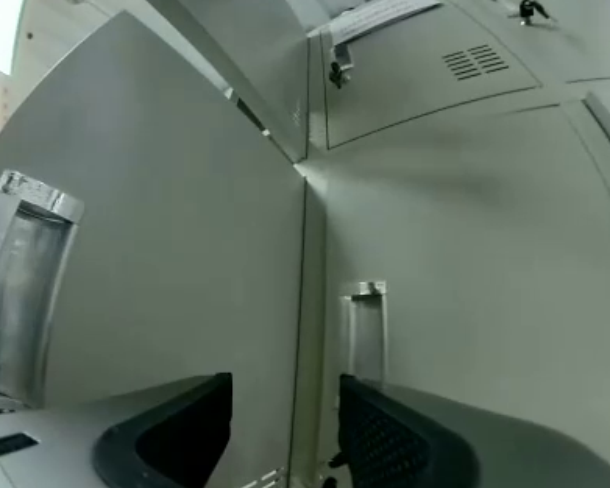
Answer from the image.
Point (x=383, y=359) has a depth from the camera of 6.7 inches.
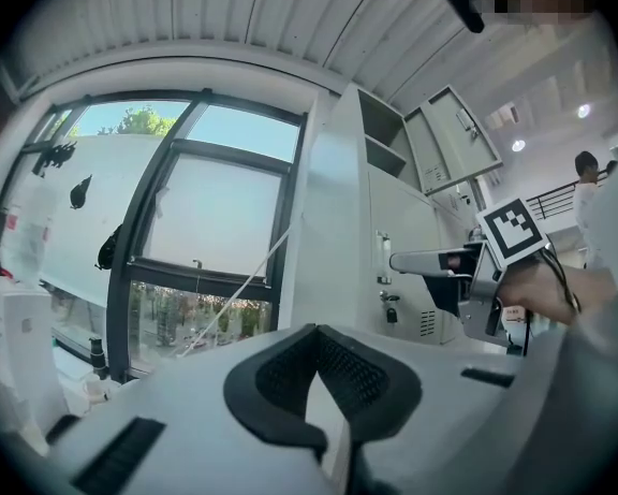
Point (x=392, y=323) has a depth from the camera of 11.3 inches.
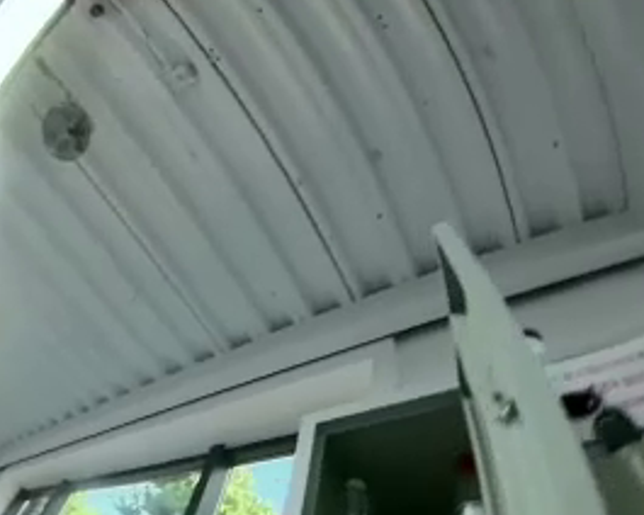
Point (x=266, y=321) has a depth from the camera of 70.8 inches.
